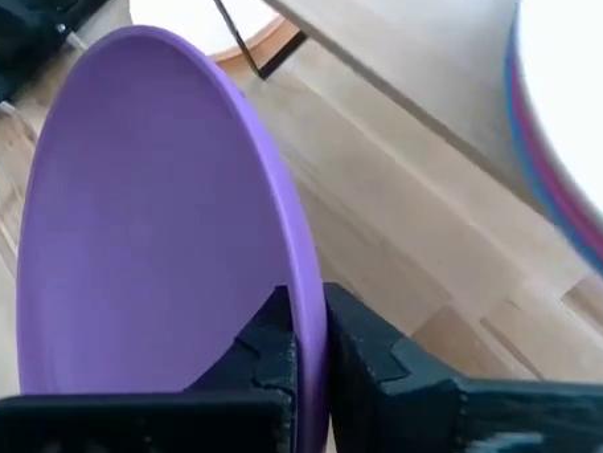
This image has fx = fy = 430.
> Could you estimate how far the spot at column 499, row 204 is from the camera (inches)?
12.4in
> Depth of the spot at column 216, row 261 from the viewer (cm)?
14.1cm
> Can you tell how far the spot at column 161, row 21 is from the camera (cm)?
43.6cm
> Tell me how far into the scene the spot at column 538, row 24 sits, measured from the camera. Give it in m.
0.137m
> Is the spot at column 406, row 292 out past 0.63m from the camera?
no
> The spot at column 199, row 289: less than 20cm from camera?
yes
